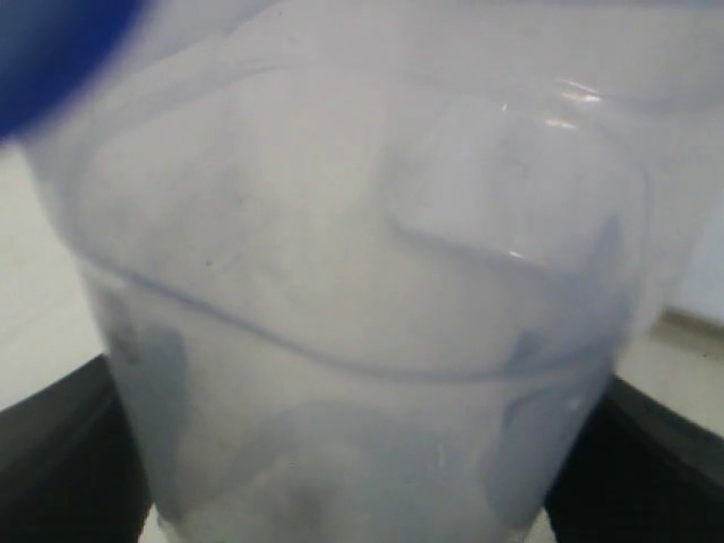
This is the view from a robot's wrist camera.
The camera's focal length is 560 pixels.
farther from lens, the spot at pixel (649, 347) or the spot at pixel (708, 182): the spot at pixel (708, 182)
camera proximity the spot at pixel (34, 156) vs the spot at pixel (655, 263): the spot at pixel (655, 263)
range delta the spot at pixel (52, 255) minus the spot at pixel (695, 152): -2.0 inches
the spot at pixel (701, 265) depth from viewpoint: 9.6 inches
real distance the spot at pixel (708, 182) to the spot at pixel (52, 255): 12.7 inches
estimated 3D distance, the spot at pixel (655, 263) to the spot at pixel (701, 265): 0.8 inches
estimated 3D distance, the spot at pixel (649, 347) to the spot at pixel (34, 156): 12.9 inches
